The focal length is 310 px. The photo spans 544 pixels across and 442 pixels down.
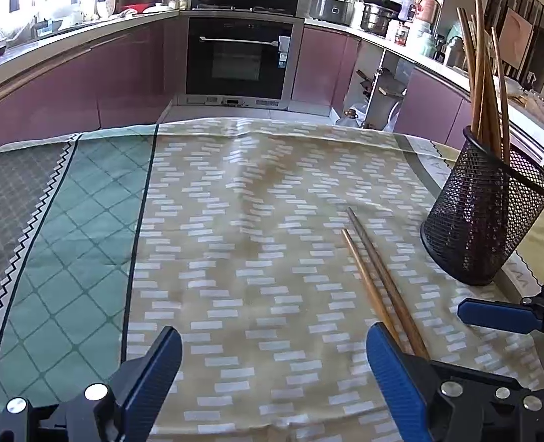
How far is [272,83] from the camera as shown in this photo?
7.270 feet

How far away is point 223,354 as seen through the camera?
139 millimetres

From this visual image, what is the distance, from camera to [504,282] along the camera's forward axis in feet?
0.667

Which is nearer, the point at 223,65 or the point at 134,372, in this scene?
the point at 134,372

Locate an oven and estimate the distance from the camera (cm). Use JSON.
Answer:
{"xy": [240, 56], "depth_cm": 204.7}

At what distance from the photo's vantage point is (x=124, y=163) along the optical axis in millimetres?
245

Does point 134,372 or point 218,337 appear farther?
point 218,337

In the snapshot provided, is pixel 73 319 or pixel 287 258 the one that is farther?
pixel 287 258

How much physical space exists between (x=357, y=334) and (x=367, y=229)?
94 millimetres

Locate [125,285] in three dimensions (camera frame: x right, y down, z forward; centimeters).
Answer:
(-8.4, 3.6, 16.0)

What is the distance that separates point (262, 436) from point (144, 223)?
0.154 m

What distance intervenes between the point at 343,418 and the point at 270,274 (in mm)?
94

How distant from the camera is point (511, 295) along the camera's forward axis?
19.2 cm

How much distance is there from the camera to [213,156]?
266 millimetres

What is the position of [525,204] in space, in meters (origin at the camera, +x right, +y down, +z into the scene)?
(0.164, -0.015, 0.149)

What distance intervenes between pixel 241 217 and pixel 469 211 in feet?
0.529

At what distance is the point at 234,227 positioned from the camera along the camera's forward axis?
206 millimetres

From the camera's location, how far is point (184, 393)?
0.120 metres

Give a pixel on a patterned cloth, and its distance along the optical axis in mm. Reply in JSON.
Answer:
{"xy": [248, 225], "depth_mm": 209}
